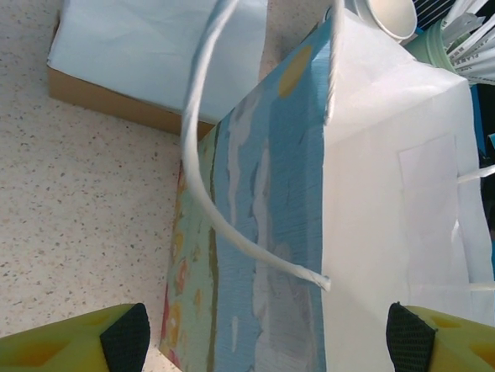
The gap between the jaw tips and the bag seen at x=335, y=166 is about 23 centimetres.
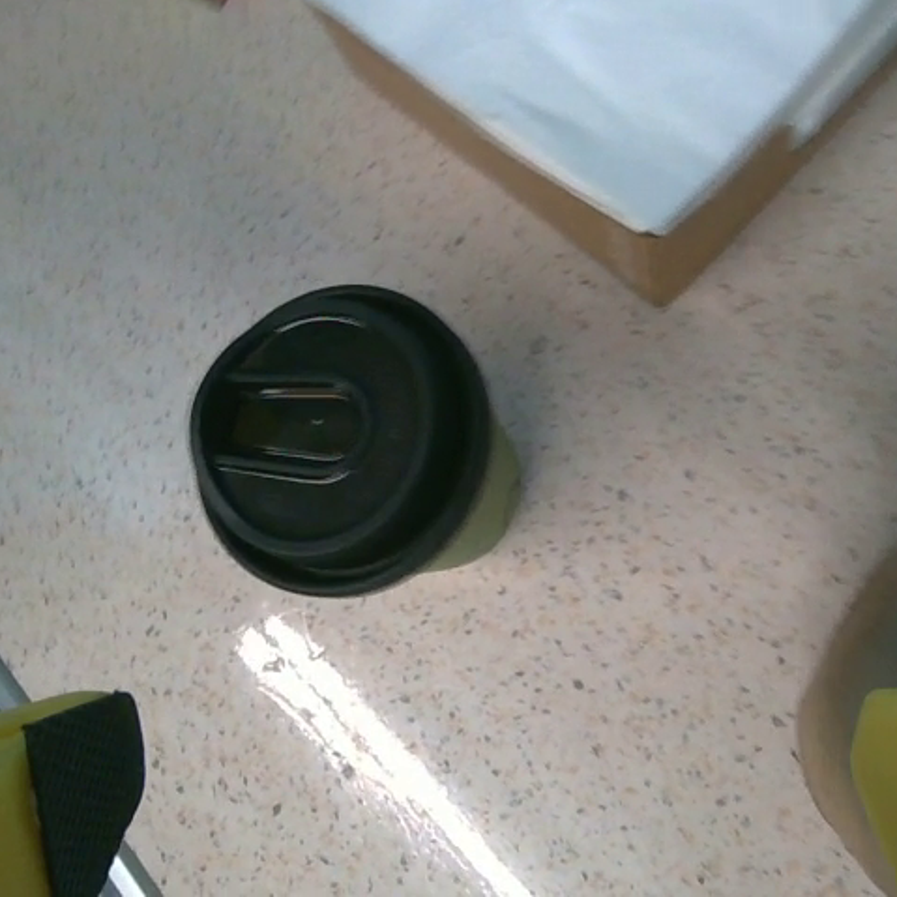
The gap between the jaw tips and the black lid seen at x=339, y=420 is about 12 centimetres.
